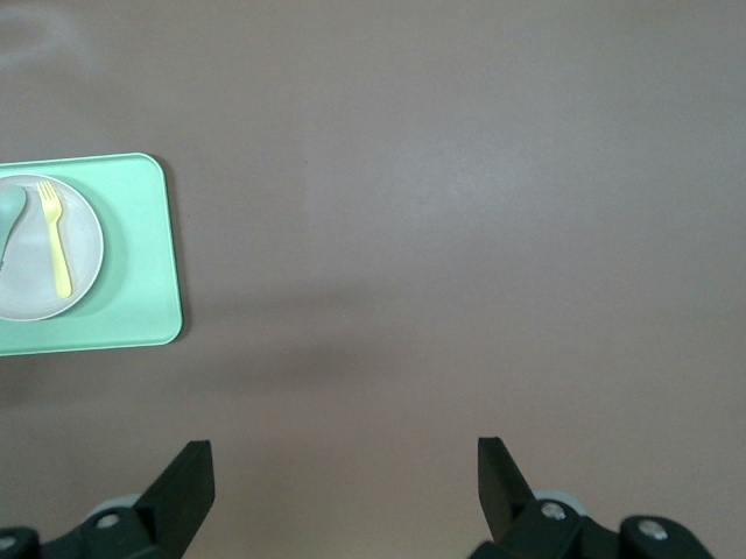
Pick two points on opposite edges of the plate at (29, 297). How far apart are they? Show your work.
Physical size: about 19.3 cm
Edges: (51, 177), (51, 316)
Size in the image = 316 - 177 = 139 px
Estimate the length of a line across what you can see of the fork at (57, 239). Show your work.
Physical size: about 16.1 cm
Edges: (47, 181), (67, 297)
Size in the image = sqrt((67 - 47)^2 + (297 - 181)^2) = 118 px
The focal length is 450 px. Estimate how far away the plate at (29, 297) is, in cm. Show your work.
Depth = focal length * physical size / size in the image = 450 * 19.3 / 139 = 62.5 cm
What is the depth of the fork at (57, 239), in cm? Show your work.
Depth = focal length * physical size / size in the image = 450 * 16.1 / 118 = 61.4 cm
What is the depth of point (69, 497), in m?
0.682
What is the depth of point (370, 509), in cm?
67.3
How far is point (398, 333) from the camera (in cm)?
63.9
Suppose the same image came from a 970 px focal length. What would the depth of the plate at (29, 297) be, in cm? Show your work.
Depth = focal length * physical size / size in the image = 970 * 19.3 / 139 = 134.7 cm
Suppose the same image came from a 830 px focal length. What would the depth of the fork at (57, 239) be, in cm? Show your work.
Depth = focal length * physical size / size in the image = 830 * 16.1 / 118 = 113.2 cm
